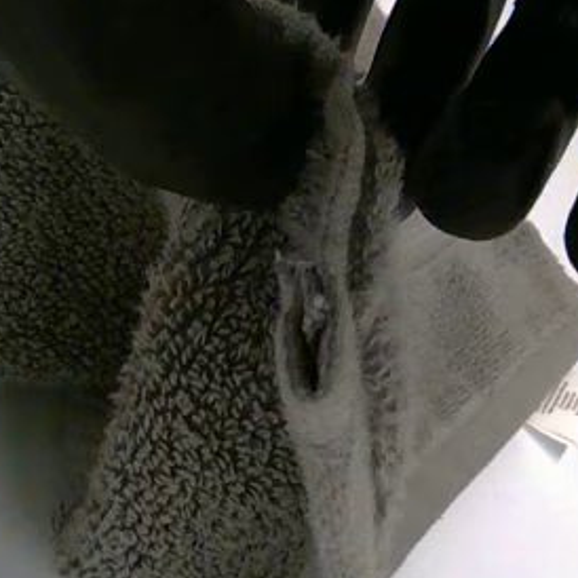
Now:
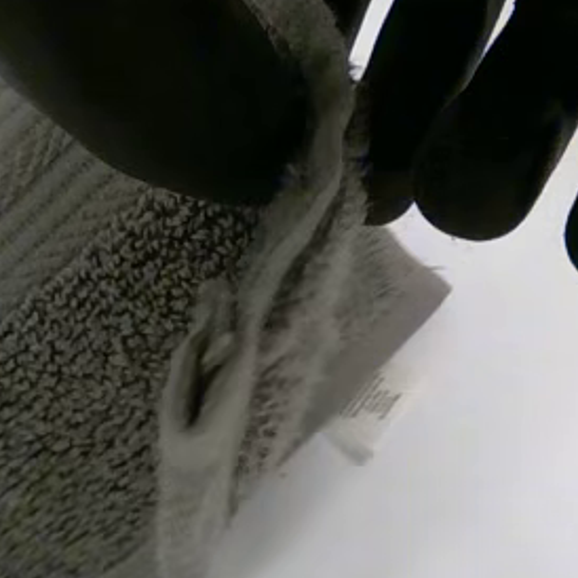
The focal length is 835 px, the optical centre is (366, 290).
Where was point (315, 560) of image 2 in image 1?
out of view
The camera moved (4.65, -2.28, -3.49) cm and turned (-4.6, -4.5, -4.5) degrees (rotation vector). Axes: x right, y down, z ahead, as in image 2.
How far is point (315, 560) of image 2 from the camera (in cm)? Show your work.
Match in image 1: out of view, so can't triangulate
Estimated depth ≈ 28.1 cm
